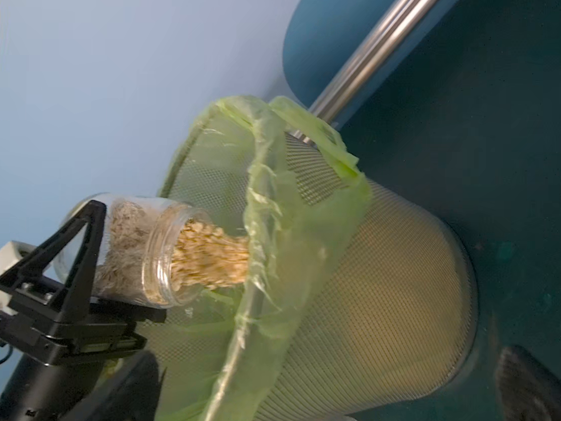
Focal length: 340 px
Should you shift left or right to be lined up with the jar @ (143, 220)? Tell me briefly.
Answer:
Left for the jar @ (143, 220).
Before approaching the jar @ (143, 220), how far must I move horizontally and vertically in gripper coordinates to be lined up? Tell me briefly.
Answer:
Go 14.2 centimeters to the left and 6.3 centimeters down.
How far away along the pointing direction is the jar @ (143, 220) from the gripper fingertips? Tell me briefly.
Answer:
16.7 centimeters or so.
